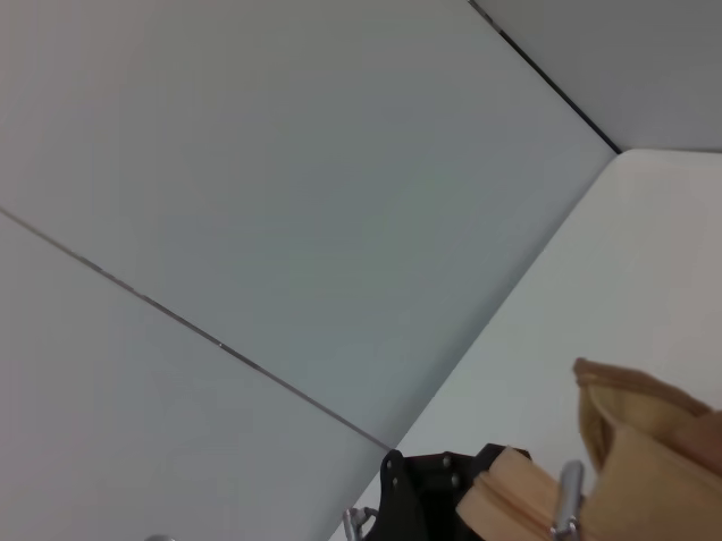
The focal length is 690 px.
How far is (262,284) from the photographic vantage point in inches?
26.23

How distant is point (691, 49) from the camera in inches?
19.51

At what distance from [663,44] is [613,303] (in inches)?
8.25

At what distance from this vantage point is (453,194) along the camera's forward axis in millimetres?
697

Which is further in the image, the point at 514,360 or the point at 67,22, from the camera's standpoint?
the point at 514,360

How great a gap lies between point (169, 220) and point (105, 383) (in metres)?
0.164

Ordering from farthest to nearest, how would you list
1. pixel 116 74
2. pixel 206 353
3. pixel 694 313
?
pixel 206 353 → pixel 116 74 → pixel 694 313

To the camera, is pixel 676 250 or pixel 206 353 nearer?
pixel 676 250

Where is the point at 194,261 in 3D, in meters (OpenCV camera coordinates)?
(-0.154, -0.008, 0.642)

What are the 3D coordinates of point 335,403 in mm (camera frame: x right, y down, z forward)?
(-27, 139, 719)

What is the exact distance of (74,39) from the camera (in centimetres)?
57.0

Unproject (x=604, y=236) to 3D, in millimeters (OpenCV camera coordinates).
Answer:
(229, -32, 647)

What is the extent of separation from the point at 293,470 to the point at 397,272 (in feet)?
0.769

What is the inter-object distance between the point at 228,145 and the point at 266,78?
0.069m

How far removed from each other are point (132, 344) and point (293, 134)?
0.245 meters

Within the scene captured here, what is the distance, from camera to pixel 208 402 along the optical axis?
2.221ft

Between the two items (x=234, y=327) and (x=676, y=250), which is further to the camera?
(x=234, y=327)

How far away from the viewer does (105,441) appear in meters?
0.655

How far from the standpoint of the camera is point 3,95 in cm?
56.4

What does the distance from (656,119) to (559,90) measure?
0.109m

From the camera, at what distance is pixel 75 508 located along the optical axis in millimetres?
660

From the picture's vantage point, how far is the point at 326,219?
66.9 cm

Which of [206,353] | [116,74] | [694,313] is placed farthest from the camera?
[206,353]
